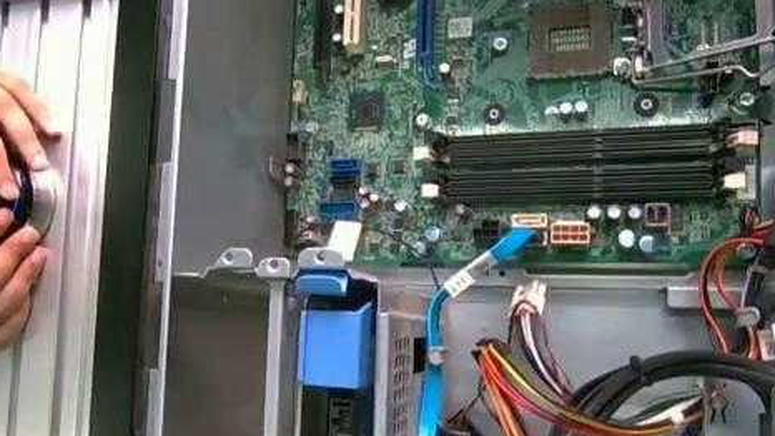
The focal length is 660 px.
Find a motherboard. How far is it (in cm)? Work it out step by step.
Location: (528, 52)
Edges: (294, 62), (760, 66)
Apparent size = sqrt((760 - 294)**2 + (66 - 62)**2) = 466 px
Actual size ~ 24.6 cm
Depth = focal length * actual size / apparent size = 660 * 24.6 / 466 = 34.8 cm
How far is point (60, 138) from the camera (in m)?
0.484
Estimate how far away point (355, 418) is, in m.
0.232
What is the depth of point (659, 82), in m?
0.333
